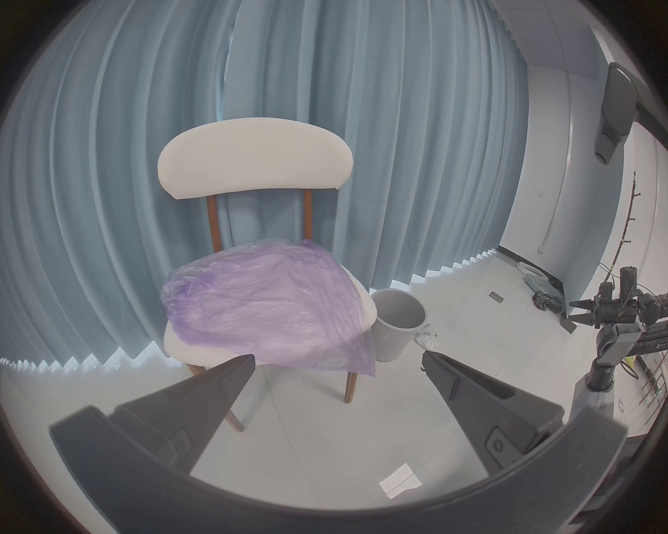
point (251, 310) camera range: 26 centimeters
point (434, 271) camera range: 139 centimeters
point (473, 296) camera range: 113 centimeters
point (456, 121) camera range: 68 centimeters
